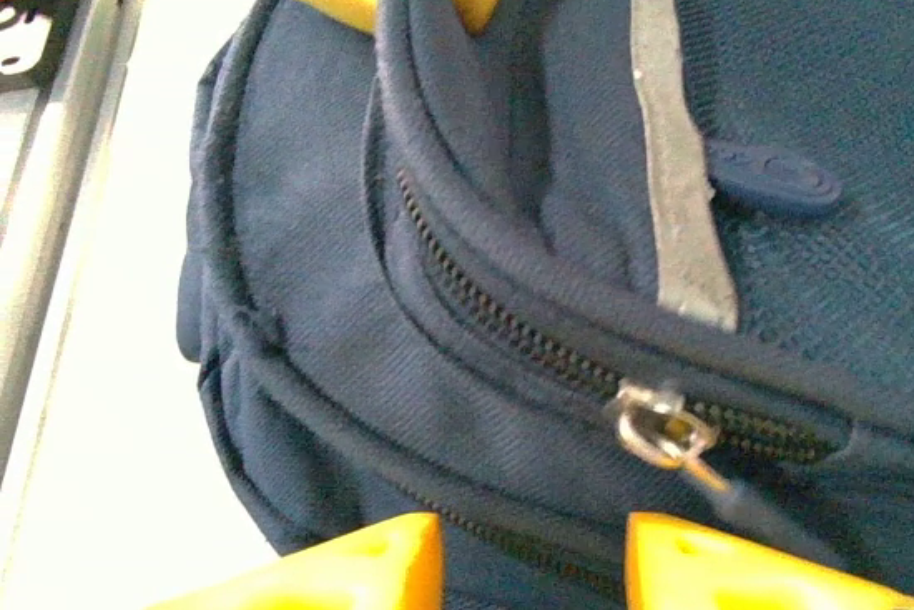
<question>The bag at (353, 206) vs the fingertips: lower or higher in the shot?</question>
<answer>Higher.</answer>
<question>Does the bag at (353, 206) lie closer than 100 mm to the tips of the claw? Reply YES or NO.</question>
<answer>YES.</answer>
